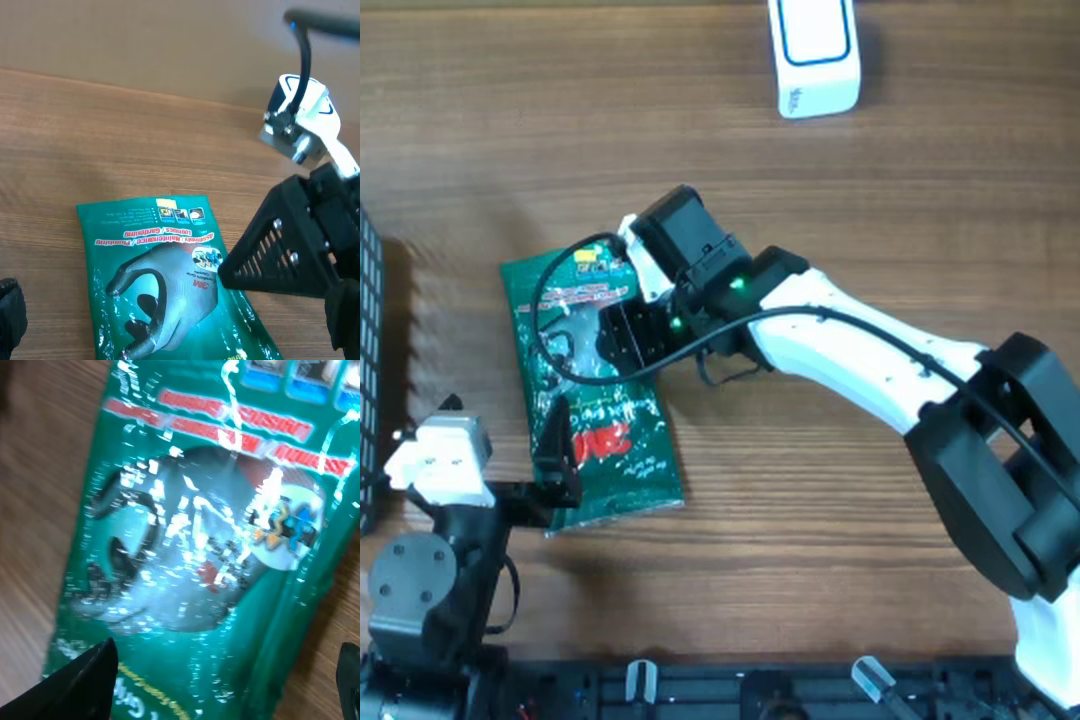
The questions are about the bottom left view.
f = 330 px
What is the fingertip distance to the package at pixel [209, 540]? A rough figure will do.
Approx. 51 millimeters
